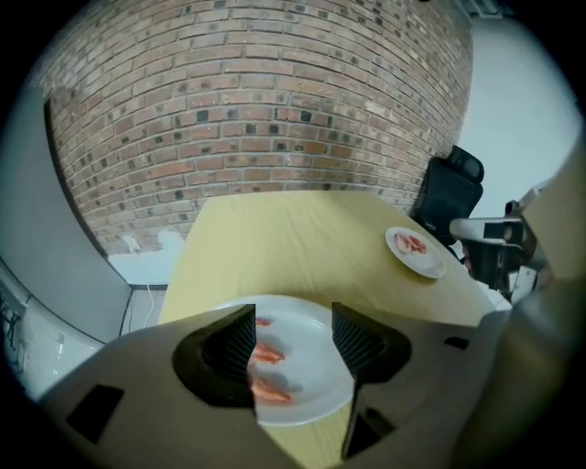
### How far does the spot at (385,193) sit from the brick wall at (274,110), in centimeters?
Somewhere around 77.3 centimeters.

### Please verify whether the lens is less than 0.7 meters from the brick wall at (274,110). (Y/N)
Y

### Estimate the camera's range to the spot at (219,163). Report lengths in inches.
Maybe 18.4 inches.

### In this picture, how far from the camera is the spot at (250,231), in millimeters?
Depth: 261 millimeters.

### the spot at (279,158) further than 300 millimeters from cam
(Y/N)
Y

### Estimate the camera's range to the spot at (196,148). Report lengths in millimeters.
Approximately 405 millimeters.

